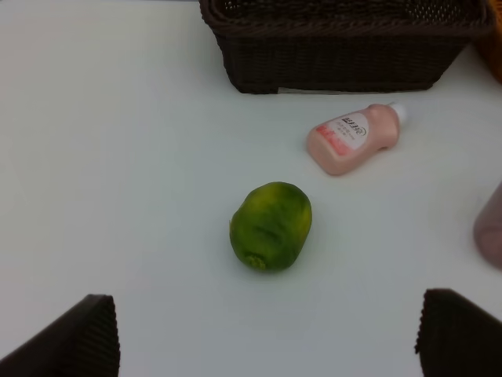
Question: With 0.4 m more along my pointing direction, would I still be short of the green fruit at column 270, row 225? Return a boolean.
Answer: false

